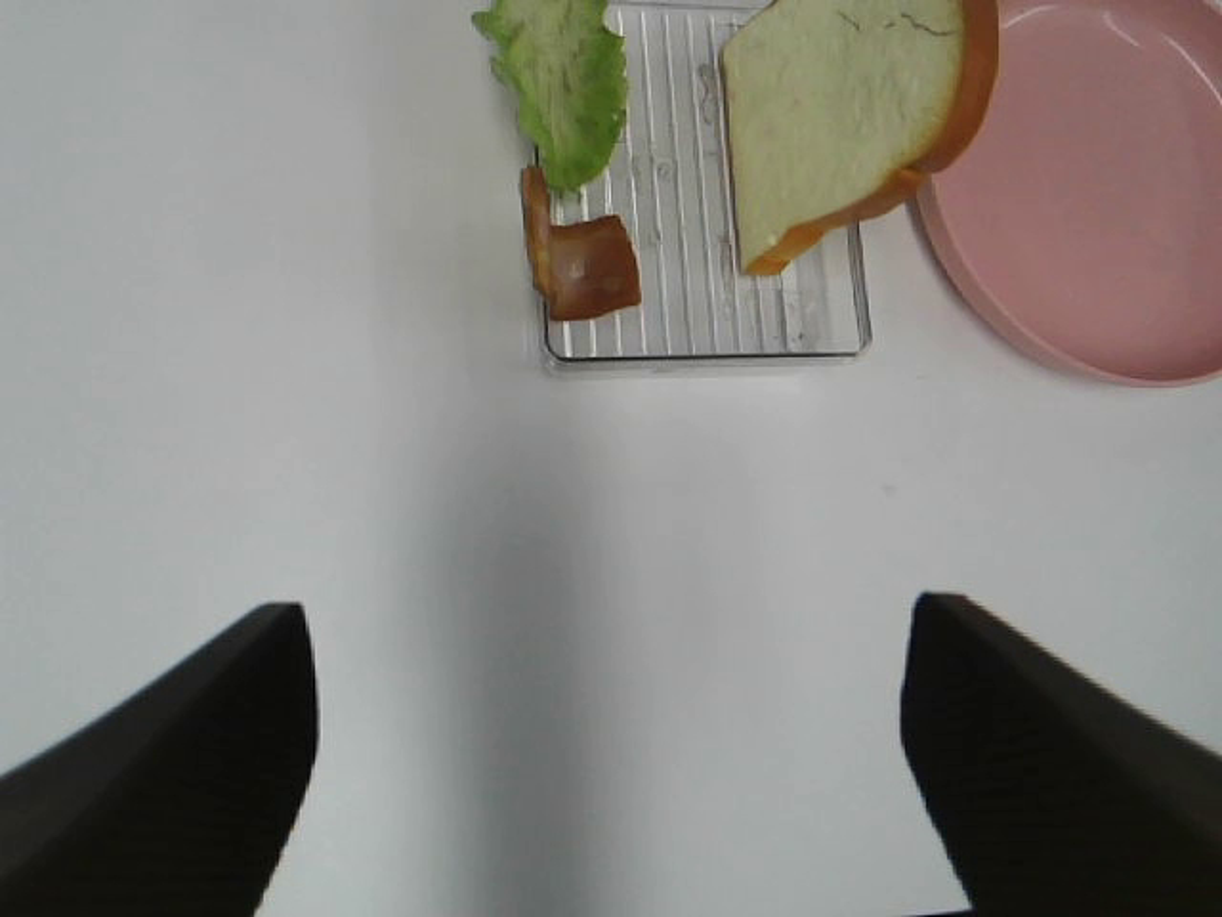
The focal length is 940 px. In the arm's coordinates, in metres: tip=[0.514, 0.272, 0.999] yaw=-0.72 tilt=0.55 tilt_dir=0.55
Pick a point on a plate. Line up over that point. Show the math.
Plate: pixel (1075, 220)
Spot straight below the gripper: (472, 595)
Offset right in the picture ≈ 0.286 m
Offset up in the picture ≈ 0.182 m
Picture right, in the arm's axes = (cos(yaw), sin(yaw)) = (cos(-0.72), sin(-0.72)) = (0.752, -0.659)
Picture up, in the arm's axes = (-sin(yaw), cos(yaw)) = (0.659, 0.752)
Move = offset right × picture right + offset up × picture up = 0.286 × (0.752, -0.659) + 0.182 × (0.659, 0.752) = (0.335, -0.052) m
New position = tip + move = (0.514, 0.272) + (0.335, -0.052) = (0.849, 0.220) m
Distance to move = √(0.335² + (-0.052)²) = 0.339 m
Lined up to begin with (within 0.02 m)? 0.339 ≥ 0.02, so no
